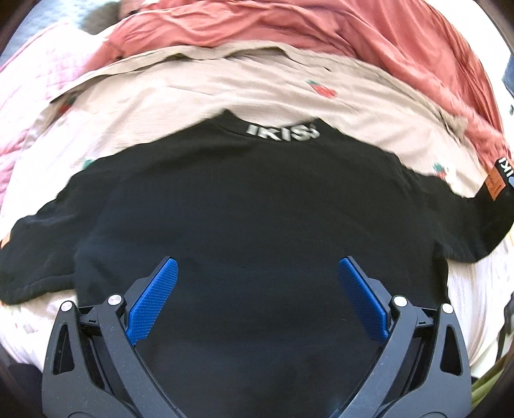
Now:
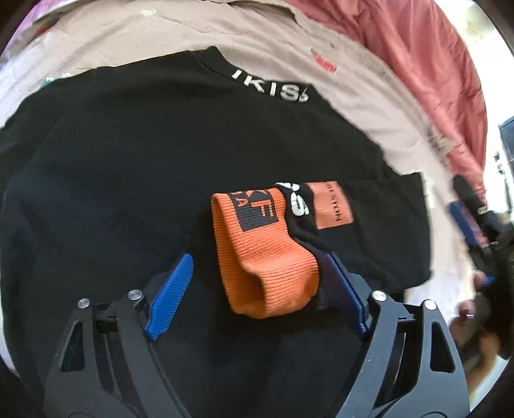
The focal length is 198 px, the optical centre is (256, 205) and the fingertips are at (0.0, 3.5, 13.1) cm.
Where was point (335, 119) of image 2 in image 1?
[346, 142]
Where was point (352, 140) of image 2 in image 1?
[366, 156]
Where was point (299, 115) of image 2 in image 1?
[313, 149]
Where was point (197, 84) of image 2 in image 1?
[222, 147]
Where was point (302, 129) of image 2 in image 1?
[318, 162]
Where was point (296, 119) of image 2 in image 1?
[310, 154]
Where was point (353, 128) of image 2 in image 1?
[365, 144]
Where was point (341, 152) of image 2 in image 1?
[357, 171]
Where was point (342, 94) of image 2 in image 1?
[348, 115]
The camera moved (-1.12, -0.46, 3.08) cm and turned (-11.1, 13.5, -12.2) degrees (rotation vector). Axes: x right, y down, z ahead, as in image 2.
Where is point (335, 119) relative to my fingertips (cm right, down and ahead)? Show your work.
In image 1: (346, 142)
Lens distortion: too large to triangulate
Estimated depth ≈ 20.7 cm
Right of the camera ≈ 9.4 cm
Down from the camera ≈ -10.2 cm
Offset = (right, down, depth) - fingertips = (9.4, -10.2, 20.7) - (0.0, 3.5, 13.1) = (9.4, -13.7, 7.6) cm
Between the fingers? no
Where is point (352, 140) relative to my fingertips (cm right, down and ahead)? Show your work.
In image 1: (366, 156)
Lens distortion: too large to triangulate
Estimated depth ≈ 20.5 cm
Right of the camera ≈ 11.3 cm
Down from the camera ≈ -7.7 cm
Offset = (right, down, depth) - fingertips = (11.3, -7.7, 20.5) - (0.0, 3.5, 13.1) = (11.3, -11.2, 7.4) cm
Between the fingers? no
